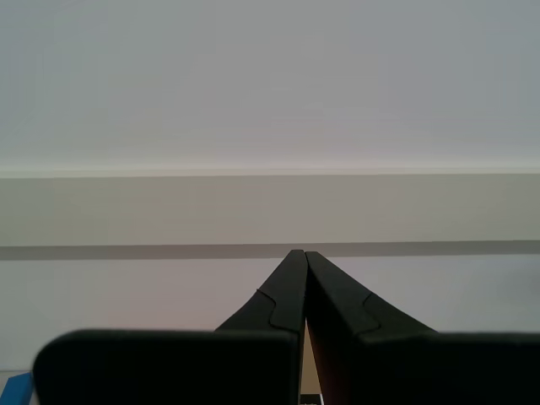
- Quick one: depth of the surface at (488, 71)? Answer in inches. Digits only.
= 14.5
- What's the depth to the surface at (251, 173)? Answer in inches. Digits only.
= 16.3
- What's the z-distance of the surface at (203, 120) from the camera? Answer in inches. Digits only.
= 15.7
- How far from the camera would you say the surface at (201, 133) is? Answer in inches. Digits only.
= 16.0
- What's the z-distance of the surface at (417, 176) from the camera? Answer in inches. Digits only.
= 16.1
